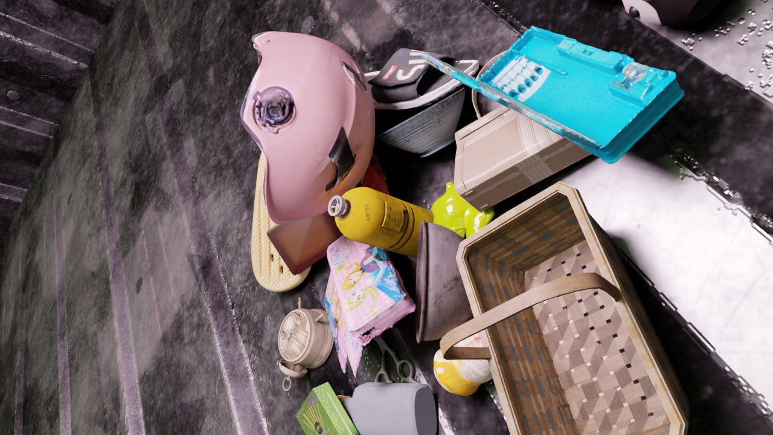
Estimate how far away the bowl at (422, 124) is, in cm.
75.8
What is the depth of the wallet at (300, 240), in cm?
89.2
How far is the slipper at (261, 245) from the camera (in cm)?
94.5
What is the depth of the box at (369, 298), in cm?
75.2
